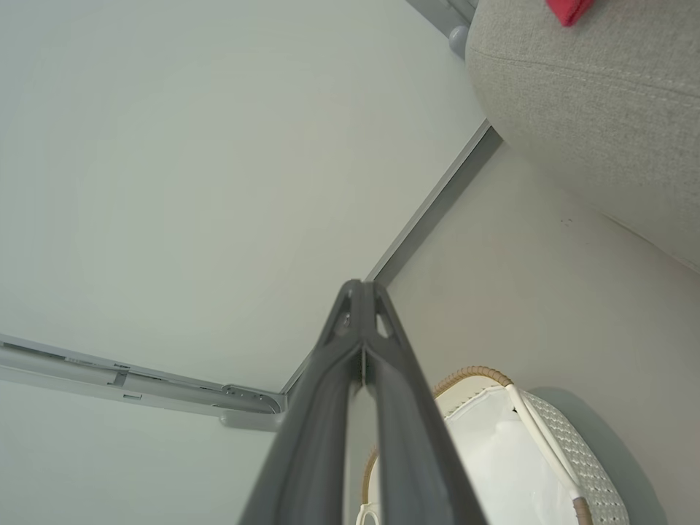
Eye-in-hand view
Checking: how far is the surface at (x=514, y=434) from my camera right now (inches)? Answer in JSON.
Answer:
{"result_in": 17.9}
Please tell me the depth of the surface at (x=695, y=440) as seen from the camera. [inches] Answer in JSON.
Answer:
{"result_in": 13.2}
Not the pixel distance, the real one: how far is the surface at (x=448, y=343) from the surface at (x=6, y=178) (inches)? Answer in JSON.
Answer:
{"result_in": 32.8}
